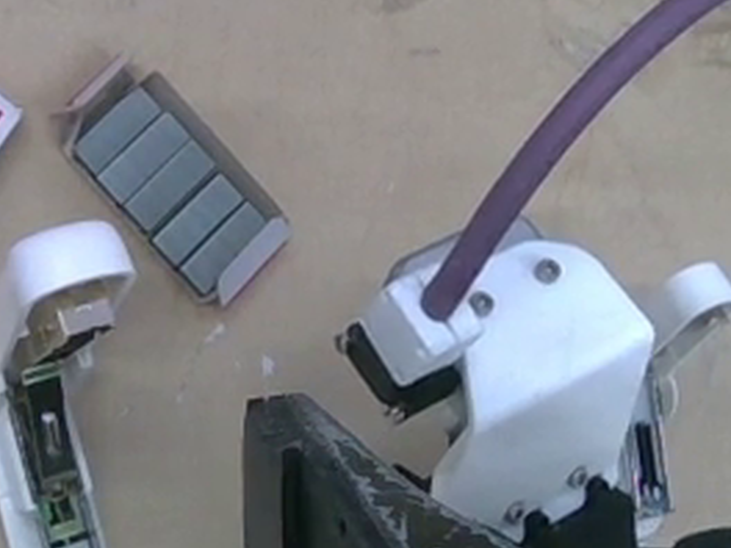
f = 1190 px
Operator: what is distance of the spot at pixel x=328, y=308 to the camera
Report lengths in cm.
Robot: 42.5 cm
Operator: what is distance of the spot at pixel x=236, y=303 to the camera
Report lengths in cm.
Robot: 40.9 cm
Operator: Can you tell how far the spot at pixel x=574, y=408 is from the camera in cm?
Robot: 28.4 cm
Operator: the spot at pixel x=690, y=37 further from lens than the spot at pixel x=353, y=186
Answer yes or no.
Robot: Yes
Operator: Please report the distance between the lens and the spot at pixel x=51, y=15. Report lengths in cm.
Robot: 38.5 cm
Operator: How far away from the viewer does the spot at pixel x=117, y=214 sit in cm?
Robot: 39.0 cm
